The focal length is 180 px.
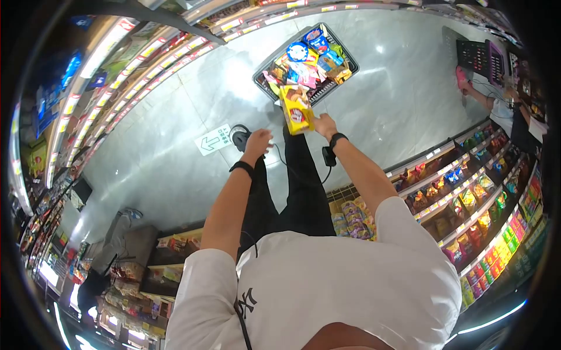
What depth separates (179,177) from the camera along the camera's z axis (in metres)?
1.393

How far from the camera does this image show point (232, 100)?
1.102 metres

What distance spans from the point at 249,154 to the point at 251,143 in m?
0.052

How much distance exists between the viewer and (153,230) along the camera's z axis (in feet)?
5.375

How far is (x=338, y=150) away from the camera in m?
0.491

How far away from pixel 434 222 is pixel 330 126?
4.153 feet

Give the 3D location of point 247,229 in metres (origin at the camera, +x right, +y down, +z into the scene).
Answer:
(-0.119, 0.200, 0.618)

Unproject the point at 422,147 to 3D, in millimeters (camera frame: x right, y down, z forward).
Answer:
(1367, -260, 1317)

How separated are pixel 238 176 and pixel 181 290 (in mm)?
279

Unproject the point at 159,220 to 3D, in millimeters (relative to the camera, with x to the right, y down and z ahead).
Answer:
(-1363, 513, 1633)

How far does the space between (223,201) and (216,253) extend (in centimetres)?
11.4

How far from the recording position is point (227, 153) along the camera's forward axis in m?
1.328

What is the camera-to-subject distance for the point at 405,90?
1020 mm

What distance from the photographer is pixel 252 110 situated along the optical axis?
1132 mm

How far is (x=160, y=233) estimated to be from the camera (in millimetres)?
1722

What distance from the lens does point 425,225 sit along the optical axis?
3.233 feet

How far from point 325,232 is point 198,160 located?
113.5 cm

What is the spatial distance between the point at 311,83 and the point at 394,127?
836 millimetres
